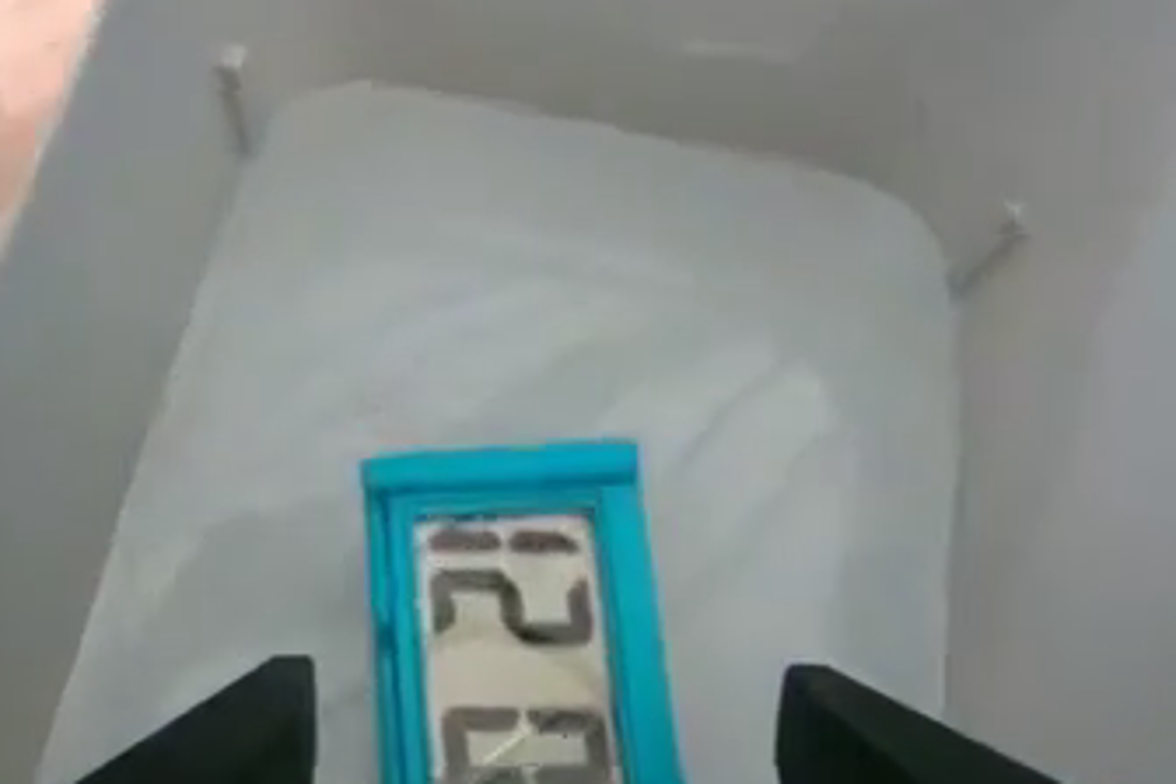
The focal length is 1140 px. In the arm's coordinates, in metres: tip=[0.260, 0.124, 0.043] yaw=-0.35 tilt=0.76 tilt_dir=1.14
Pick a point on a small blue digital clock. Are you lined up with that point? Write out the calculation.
Small blue digital clock: pixel (533, 775)
Where the gripper would land if lowered straight down: (513, 752)
Offset right in the picture ≈ 0.002 m
Offset up in the picture ≈ -0.003 m
Picture right, in the arm's axes = (cos(yaw), sin(yaw)) = (cos(-0.35), sin(-0.35)) = (0.939, -0.343)
Picture up, in the arm's axes = (-sin(yaw), cos(yaw)) = (0.343, 0.939)
Move = offset right · picture right + offset up · picture up = 0.002 · (0.939, -0.343) + (-0.003) · (0.343, 0.939) = (0.001, -0.004) m
Goal = tip + move = (0.260, 0.124) + (0.001, -0.004) = (0.261, 0.120) m
Length of the move = √(0.001² + (-0.004)²) = 0.004 m
Lined up (within 0.02 m)? 0.004 < 0.02, so yes
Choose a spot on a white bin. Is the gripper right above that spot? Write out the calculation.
White bin: pixel (1076, 43)
Where the gripper would land if lowered straight down: (513, 752)
Offset right in the picture ≈ 0.077 m
Offset up in the picture ≈ 0.092 m
Picture right, in the arm's axes = (cos(yaw), sin(yaw)) = (cos(-0.35), sin(-0.35)) = (0.939, -0.343)
Picture up, in the arm's axes = (-sin(yaw), cos(yaw)) = (0.343, 0.939)
Move = offset right · picture right + offset up · picture up = 0.077 · (0.939, -0.343) + 0.092 · (0.343, 0.939) = (0.104, 0.060) m
Goal = tip + move = (0.260, 0.124) + (0.104, 0.060) = (0.364, 0.184) m
Length of the move = √(0.104² + 0.060²) = 0.120 m
Lined up (within 0.02 m)? 0.120 ≥ 0.02, so no
